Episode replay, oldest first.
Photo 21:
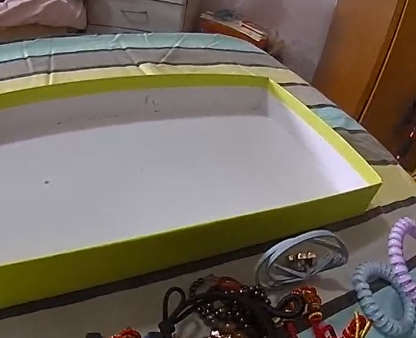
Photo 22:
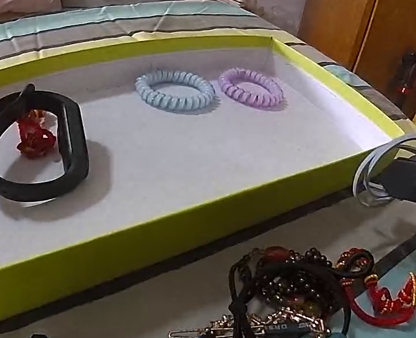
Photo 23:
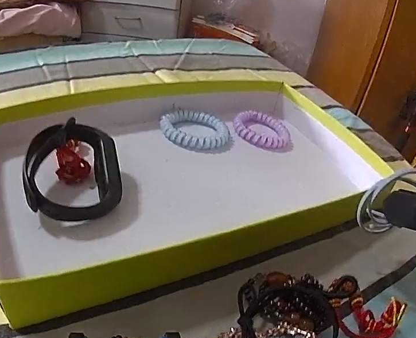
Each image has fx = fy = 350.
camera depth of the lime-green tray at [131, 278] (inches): 5.6
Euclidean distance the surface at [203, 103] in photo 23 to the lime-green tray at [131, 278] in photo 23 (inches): 7.8
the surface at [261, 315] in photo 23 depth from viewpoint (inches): 6.3
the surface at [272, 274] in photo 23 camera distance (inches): 7.0
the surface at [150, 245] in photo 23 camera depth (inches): 7.1
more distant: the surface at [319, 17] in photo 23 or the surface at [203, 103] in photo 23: surface at [319, 17] in photo 23
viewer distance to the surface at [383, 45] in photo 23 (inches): 35.5
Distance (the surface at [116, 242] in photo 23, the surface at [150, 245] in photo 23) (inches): 0.7
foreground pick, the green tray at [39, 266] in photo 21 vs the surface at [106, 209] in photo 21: green tray at [39, 266] in photo 21
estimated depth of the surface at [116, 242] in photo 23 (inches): 7.0
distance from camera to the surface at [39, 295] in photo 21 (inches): 5.3
